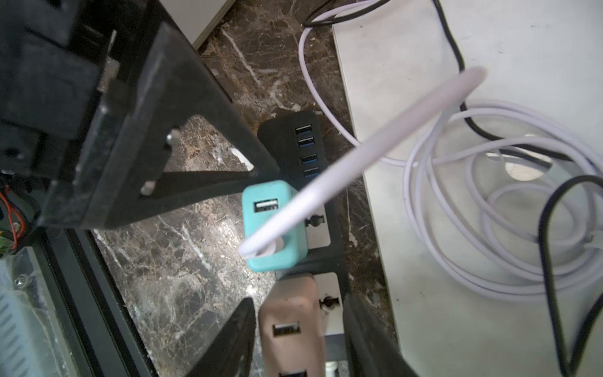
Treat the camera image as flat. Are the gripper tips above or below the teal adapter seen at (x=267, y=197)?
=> below
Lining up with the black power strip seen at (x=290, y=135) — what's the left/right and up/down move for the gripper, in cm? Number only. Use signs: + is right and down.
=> [-0.9, -5.0]
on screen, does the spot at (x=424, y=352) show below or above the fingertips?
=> below
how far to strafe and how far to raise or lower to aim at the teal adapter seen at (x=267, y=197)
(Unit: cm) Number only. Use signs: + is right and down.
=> [-1.8, -3.6]
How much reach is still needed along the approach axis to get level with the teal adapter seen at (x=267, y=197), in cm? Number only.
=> 3.1
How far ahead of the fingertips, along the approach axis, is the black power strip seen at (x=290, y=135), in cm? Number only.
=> 9.5
